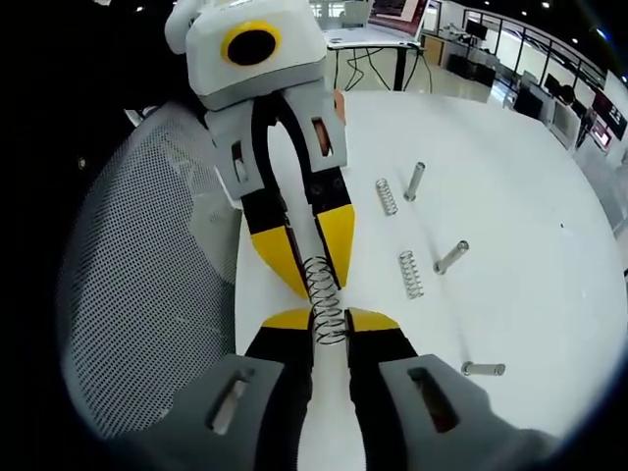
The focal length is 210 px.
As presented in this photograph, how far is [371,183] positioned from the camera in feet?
0.964

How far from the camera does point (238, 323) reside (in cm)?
19.2

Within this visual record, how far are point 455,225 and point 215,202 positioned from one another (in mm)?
340

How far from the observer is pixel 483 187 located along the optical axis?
286mm

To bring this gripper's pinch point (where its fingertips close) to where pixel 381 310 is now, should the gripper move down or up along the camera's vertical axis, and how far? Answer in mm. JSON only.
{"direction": "down", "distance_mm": 26}

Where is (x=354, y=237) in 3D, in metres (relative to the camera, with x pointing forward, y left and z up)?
(0.245, -0.040, -0.015)

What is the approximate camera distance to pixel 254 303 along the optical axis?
204mm

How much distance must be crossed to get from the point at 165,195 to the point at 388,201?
11.01 inches

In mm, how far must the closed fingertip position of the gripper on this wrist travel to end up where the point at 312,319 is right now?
31

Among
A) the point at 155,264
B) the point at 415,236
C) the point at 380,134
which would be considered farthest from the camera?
the point at 380,134

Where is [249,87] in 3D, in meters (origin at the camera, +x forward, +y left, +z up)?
(0.091, 0.039, 0.075)

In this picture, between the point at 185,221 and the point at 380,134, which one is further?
the point at 380,134

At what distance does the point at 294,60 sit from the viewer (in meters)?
0.080

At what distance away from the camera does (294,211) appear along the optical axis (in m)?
0.271

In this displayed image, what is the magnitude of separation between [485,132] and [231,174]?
61.4 centimetres

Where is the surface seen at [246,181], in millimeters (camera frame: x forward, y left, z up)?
(112, 43, 25)

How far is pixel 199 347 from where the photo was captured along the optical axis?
0.547ft

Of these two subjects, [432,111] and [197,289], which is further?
[432,111]

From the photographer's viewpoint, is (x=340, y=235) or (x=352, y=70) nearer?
(x=340, y=235)

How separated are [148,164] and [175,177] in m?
0.042

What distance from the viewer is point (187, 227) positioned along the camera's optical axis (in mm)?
213

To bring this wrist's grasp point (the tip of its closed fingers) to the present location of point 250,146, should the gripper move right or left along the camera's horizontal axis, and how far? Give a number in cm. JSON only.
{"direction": "left", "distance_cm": 4.4}

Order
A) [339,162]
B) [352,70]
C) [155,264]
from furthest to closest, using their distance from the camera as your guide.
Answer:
[352,70]
[155,264]
[339,162]

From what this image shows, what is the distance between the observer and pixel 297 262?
12.1cm

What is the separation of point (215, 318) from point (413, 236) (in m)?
0.260

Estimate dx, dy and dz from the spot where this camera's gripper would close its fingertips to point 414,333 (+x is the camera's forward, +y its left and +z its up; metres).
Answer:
(0.049, -0.091, -0.048)

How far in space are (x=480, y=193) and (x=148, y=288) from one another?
0.477 metres
